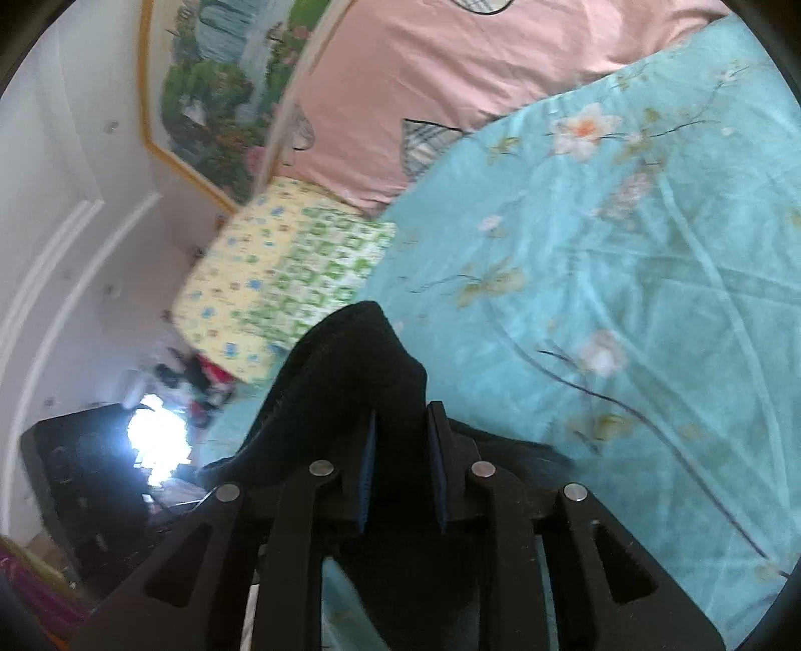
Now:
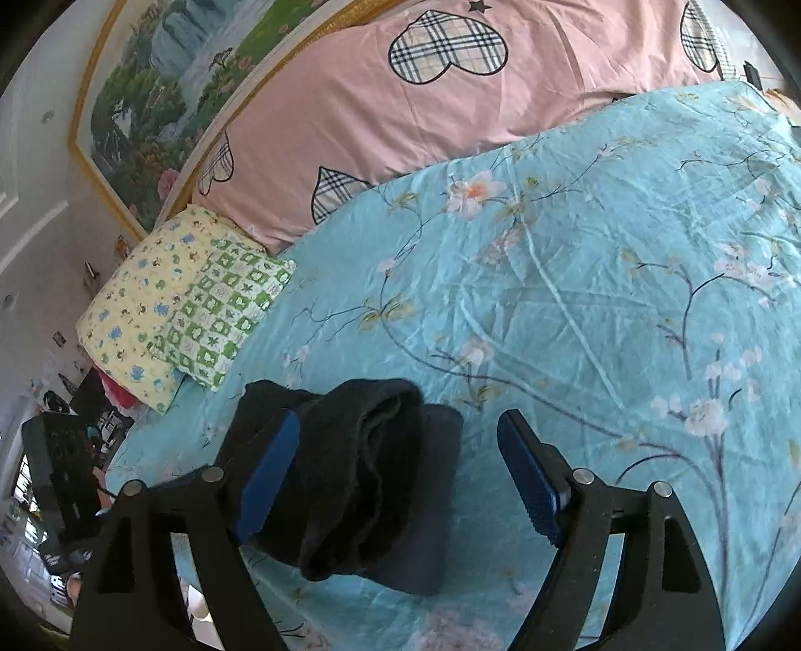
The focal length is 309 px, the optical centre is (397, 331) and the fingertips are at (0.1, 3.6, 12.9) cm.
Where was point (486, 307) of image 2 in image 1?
[616, 284]
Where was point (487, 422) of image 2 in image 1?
[603, 476]
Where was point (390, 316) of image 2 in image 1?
[493, 289]
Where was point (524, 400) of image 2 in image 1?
[660, 455]
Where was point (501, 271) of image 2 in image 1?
[634, 230]
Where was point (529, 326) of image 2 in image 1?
[678, 322]
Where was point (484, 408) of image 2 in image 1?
[603, 453]
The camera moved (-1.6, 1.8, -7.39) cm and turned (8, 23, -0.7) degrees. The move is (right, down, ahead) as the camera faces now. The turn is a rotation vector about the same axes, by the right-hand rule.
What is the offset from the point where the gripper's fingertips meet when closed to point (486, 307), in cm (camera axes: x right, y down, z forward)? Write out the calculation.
Same point in image 1: (616, 284)
Lens distortion: too large to triangulate
Estimated depth ≈ 26.2 cm
Right of the camera ≈ 7.8 cm
Down from the camera ≈ -2.1 cm
From the fingertips = (right, down, depth) - fingertips = (7.8, -2.1, 26.2) - (0.1, 3.6, 12.9) = (7.7, -5.7, 13.3) cm
If I closed now, would that point be between the fingertips? no
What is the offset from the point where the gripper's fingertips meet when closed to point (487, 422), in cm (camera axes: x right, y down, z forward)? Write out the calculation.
Same point in image 1: (603, 476)
Lens distortion: too large to triangulate
Estimated depth ≈ 18.7 cm
Right of the camera ≈ 5.8 cm
Down from the camera ≈ 5.9 cm
From the fingertips = (right, down, depth) - fingertips = (5.8, 5.9, 18.7) - (0.1, 3.6, 12.9) = (5.7, 2.3, 5.8) cm
If I closed now, would that point be between the fingertips? no
